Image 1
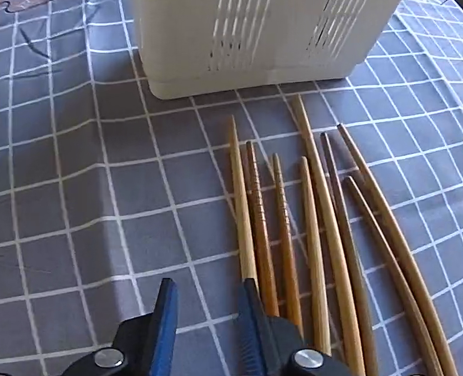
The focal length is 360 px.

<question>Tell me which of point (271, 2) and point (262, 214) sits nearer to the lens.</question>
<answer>point (271, 2)</answer>
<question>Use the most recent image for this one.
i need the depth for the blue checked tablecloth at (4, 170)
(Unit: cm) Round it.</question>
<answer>16 centimeters</answer>
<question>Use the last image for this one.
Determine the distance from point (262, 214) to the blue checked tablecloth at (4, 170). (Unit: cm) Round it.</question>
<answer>13 centimeters</answer>
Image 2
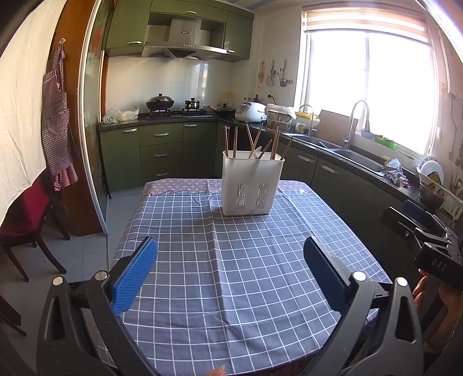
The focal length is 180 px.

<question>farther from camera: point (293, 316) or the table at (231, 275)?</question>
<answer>the table at (231, 275)</answer>
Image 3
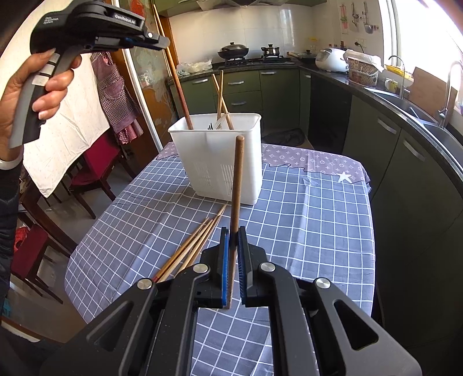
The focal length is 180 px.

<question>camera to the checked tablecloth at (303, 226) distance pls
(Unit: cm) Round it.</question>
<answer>28 centimeters</answer>
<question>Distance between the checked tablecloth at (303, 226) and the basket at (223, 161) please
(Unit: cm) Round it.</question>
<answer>17 centimeters</answer>
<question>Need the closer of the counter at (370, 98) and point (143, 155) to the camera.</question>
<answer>the counter at (370, 98)</answer>
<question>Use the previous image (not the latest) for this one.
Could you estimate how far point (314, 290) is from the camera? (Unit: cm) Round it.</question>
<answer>27 centimeters</answer>
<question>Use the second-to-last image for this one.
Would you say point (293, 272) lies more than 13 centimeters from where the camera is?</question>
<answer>yep</answer>
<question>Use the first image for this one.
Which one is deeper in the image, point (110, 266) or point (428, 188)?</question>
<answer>point (428, 188)</answer>
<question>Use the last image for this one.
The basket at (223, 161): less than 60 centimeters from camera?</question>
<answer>yep</answer>
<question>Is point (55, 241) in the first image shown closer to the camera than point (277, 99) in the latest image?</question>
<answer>yep</answer>
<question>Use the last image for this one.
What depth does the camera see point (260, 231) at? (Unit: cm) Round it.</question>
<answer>29 centimeters</answer>
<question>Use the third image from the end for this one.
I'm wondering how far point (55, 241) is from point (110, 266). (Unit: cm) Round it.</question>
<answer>3 centimeters</answer>
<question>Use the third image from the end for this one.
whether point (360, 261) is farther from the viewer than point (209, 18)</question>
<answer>yep</answer>
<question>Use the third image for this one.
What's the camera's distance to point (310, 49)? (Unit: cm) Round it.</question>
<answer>143 centimeters</answer>
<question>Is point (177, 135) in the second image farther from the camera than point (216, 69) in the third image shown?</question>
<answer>yep</answer>
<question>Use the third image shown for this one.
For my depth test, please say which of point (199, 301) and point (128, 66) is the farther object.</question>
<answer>point (128, 66)</answer>
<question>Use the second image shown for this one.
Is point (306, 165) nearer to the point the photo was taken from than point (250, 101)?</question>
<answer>yep</answer>
